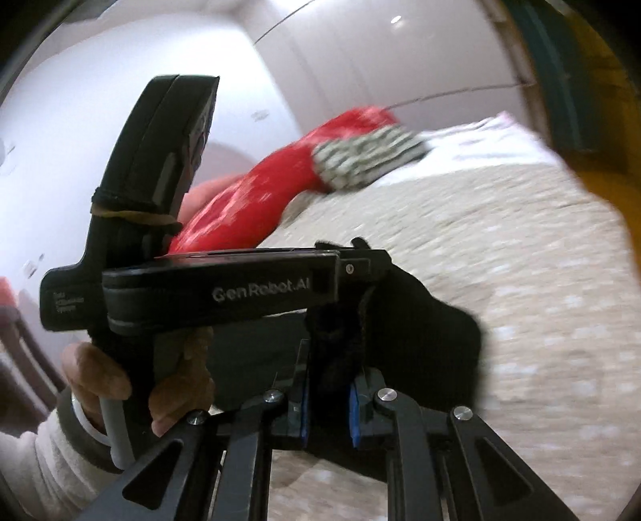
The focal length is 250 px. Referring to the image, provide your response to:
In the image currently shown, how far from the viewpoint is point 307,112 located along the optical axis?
2.03 metres

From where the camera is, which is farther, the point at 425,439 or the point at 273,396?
the point at 273,396

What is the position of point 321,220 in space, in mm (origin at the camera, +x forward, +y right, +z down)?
(615, -2, -164)

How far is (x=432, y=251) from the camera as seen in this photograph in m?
0.32

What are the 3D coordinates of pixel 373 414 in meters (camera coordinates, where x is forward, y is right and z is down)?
(0.076, 0.018, 0.045)

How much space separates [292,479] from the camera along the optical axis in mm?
159

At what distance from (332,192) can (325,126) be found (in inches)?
21.87

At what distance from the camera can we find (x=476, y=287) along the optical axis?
9.20 inches

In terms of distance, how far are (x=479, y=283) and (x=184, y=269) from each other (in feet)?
0.90

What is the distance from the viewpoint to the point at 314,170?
770mm

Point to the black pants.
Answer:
[421,333]

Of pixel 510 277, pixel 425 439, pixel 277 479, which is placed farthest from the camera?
pixel 510 277

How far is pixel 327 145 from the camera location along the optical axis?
0.73 m

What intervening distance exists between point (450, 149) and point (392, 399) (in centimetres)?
92.0

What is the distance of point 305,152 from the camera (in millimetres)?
786

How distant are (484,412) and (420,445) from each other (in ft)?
0.43

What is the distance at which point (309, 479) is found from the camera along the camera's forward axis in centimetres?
15.6

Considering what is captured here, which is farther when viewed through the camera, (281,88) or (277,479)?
(281,88)
